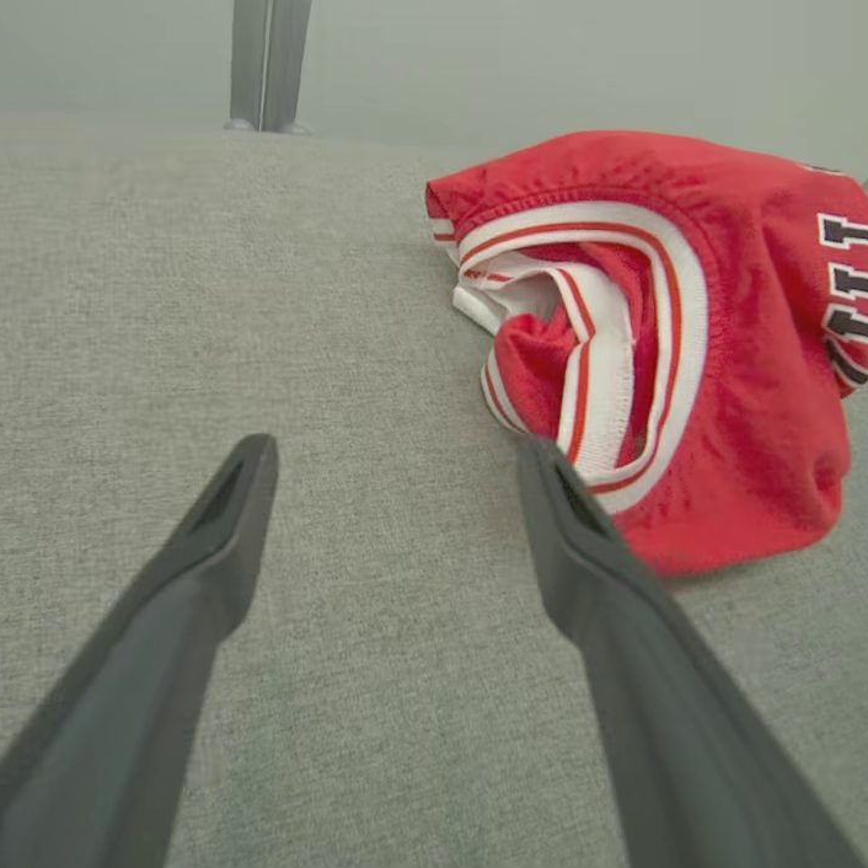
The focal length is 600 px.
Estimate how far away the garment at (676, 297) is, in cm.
22.6
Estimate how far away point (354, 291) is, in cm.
28.0
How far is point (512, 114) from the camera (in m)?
0.736
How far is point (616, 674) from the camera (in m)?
0.069
